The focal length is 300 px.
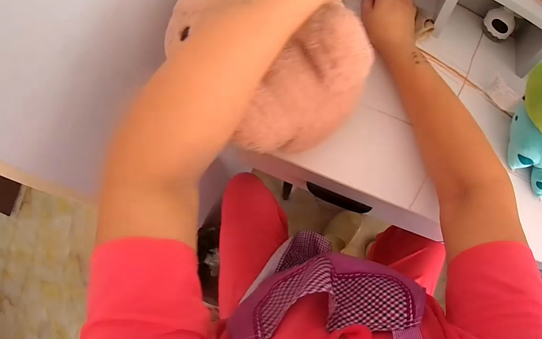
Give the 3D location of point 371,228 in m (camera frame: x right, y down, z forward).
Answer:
(0.345, 0.208, 0.974)

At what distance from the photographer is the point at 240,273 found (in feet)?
1.732

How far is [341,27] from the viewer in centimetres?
22.5

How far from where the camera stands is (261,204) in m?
0.614

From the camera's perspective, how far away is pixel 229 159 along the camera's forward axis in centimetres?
81.0

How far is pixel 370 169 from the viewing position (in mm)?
330

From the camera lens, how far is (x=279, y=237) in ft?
1.957

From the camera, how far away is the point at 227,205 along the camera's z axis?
621 mm

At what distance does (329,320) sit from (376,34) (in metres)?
0.341

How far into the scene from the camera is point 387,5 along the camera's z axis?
325 millimetres

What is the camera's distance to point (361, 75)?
0.820ft

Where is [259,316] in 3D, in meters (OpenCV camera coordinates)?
(-0.014, 0.139, 0.256)

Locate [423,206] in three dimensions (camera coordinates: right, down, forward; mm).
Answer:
(174, 46, 307)
